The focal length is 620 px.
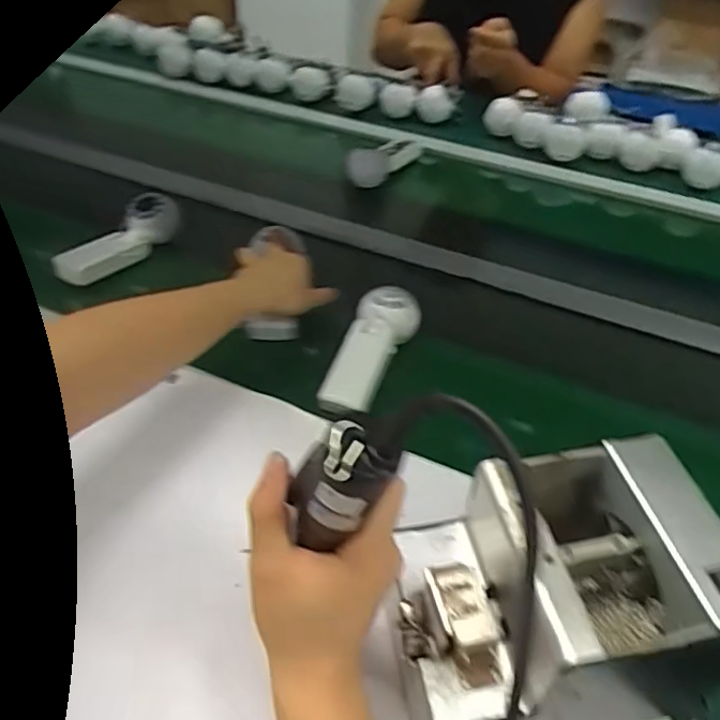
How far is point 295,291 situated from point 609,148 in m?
0.68

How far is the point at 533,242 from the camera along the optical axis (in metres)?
1.08

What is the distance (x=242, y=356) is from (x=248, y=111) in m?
0.90

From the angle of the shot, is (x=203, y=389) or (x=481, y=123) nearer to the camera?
(x=203, y=389)

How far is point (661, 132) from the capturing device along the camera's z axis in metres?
1.06

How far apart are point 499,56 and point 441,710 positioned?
1.23 metres

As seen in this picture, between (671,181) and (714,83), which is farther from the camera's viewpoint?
(714,83)

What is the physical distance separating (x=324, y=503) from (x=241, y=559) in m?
0.23

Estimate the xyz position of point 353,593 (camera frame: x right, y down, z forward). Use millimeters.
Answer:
(-4, 122, 325)

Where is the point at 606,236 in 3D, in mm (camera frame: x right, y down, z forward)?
(459, -230, 1156)

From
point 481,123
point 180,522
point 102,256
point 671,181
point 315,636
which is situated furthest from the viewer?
point 481,123

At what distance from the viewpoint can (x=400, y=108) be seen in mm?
1328

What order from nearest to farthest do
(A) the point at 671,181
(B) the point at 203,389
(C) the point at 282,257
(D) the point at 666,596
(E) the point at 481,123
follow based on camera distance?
(D) the point at 666,596
(B) the point at 203,389
(C) the point at 282,257
(A) the point at 671,181
(E) the point at 481,123

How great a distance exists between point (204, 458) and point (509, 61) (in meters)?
1.08

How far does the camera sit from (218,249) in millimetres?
995

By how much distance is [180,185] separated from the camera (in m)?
1.02

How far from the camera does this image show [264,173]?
1271 millimetres

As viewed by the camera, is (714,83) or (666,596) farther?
(714,83)

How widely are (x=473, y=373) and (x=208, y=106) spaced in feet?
3.75

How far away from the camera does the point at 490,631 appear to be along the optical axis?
34.8 cm

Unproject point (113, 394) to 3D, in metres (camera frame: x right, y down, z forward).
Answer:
(-0.187, 0.026, 0.472)

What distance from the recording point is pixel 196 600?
18.34 inches

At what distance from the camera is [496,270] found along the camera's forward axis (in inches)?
32.85
